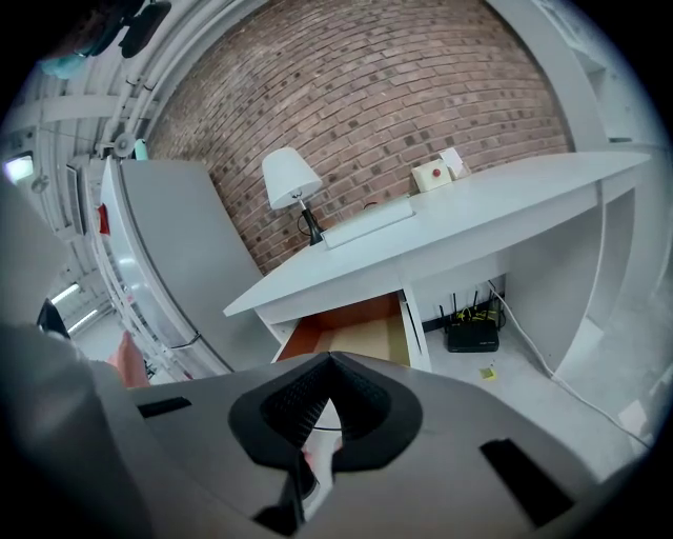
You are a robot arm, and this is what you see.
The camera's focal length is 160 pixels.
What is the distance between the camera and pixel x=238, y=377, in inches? 2.6 inches
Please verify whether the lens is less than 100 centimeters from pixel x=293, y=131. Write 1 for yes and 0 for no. 1
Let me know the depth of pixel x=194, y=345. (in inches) 15.8 inches
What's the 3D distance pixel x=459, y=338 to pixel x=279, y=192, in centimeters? 98.8 centimeters
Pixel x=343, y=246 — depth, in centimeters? 25.8 centimeters
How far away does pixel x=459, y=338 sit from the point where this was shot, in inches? 24.9 inches
